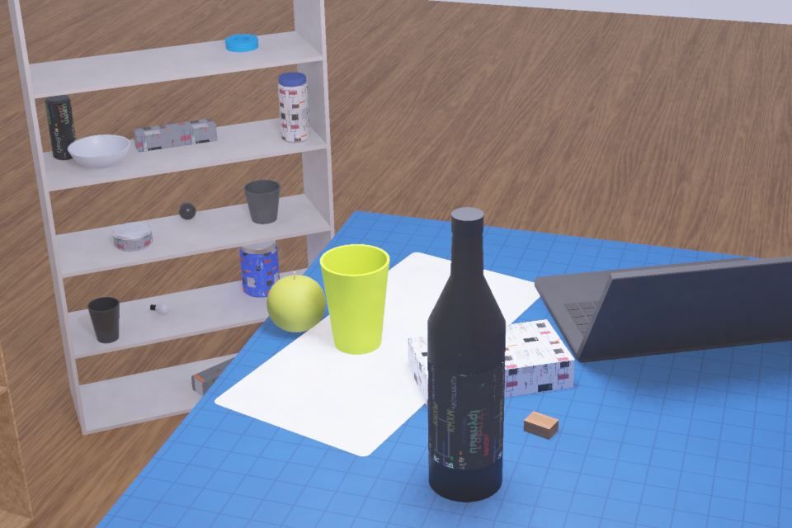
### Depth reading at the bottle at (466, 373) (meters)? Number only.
1.19

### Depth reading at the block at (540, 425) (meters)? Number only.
1.36

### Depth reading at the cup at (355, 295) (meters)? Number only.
1.47

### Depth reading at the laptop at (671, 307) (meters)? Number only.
1.41

